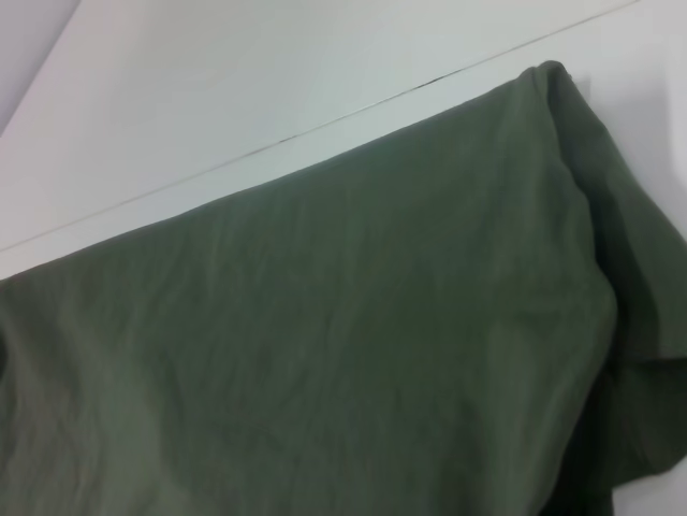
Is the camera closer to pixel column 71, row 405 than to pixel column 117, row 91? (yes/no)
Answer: yes
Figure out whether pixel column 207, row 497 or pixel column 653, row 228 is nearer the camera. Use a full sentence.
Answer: In this photo, of pixel column 653, row 228 and pixel column 207, row 497, the one closer to the camera is pixel column 653, row 228.
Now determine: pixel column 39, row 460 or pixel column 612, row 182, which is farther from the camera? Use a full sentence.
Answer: Seen from the camera, of pixel column 39, row 460 and pixel column 612, row 182 the further one is pixel column 39, row 460.
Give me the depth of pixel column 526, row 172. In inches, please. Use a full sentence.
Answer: From the viewpoint of this photo, pixel column 526, row 172 is 11.2 inches away.
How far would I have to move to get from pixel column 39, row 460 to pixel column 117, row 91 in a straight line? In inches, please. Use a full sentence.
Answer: The real-world distance between pixel column 39, row 460 and pixel column 117, row 91 is approximately 17.2 inches.
